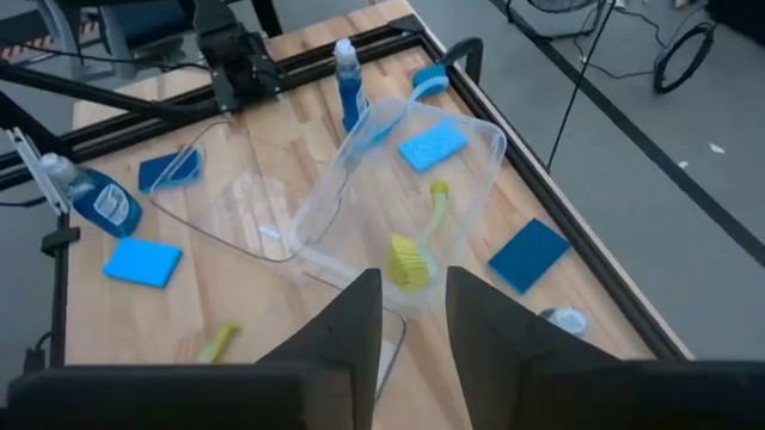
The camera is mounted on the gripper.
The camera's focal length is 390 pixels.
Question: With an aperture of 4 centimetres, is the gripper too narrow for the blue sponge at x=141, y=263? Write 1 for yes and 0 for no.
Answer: 1

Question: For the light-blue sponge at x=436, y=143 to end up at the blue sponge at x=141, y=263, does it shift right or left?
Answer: left

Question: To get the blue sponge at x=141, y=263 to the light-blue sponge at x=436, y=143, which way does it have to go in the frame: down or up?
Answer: up

